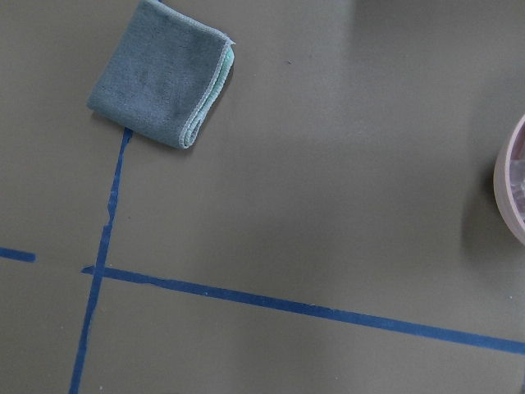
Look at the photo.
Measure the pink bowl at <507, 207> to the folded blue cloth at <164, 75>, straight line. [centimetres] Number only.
32.4
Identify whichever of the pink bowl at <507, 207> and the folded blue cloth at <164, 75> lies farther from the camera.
folded blue cloth
